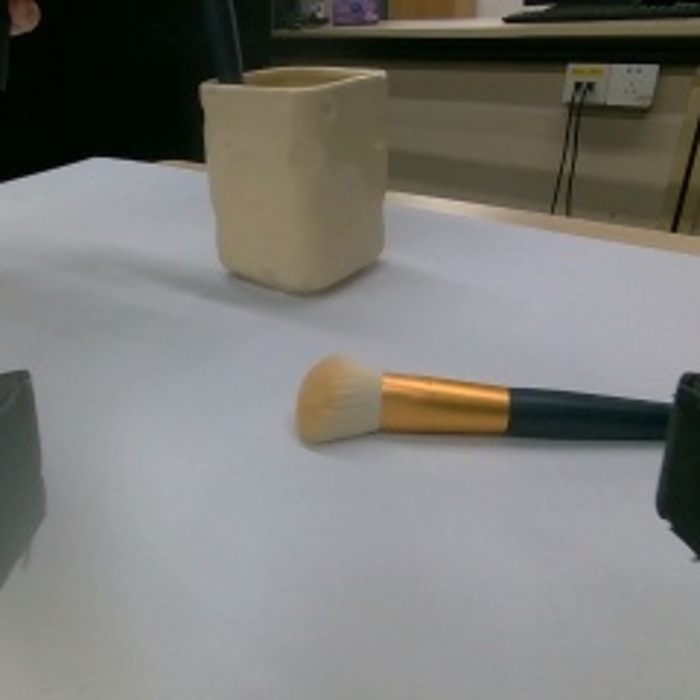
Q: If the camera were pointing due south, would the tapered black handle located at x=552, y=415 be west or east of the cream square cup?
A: west
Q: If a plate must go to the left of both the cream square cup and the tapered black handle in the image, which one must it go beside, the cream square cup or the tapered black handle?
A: the cream square cup
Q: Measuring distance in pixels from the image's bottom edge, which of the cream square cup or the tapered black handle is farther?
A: the cream square cup
